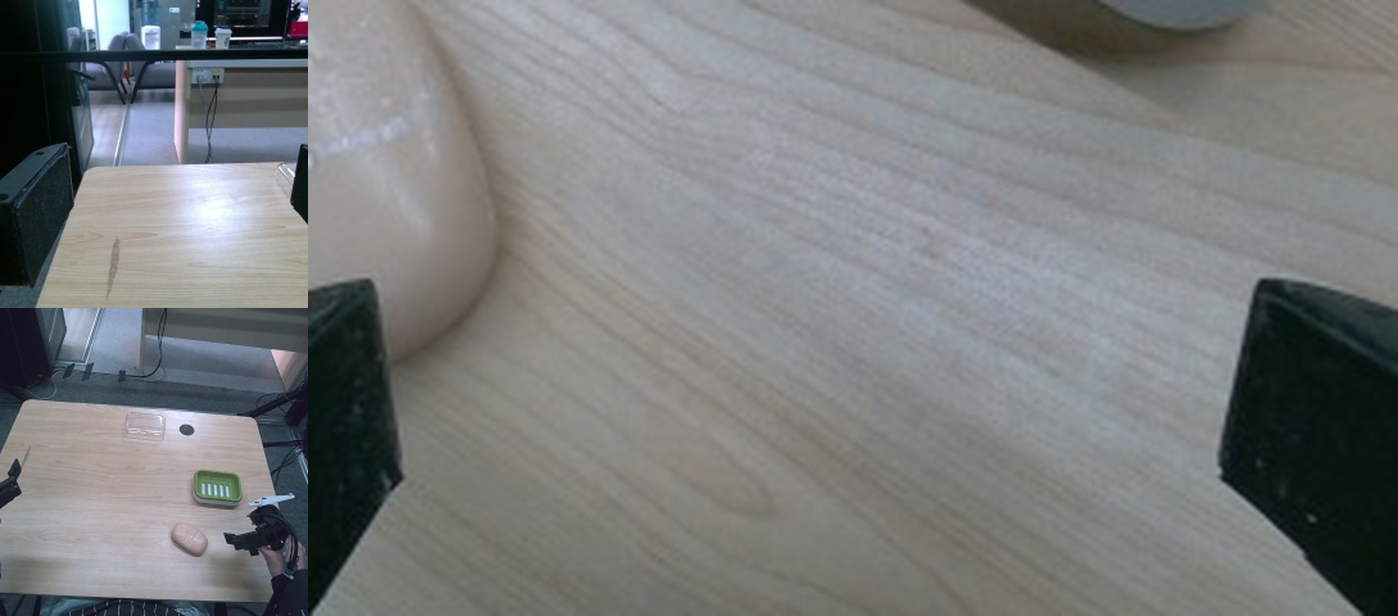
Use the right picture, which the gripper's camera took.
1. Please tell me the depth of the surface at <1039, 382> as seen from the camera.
162 mm
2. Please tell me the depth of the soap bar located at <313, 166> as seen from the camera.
137 mm
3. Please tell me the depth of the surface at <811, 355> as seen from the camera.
161 mm
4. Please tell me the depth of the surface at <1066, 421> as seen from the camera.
161 mm
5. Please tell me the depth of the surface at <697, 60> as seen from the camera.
170 mm
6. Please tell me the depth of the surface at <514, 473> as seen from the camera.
156 mm
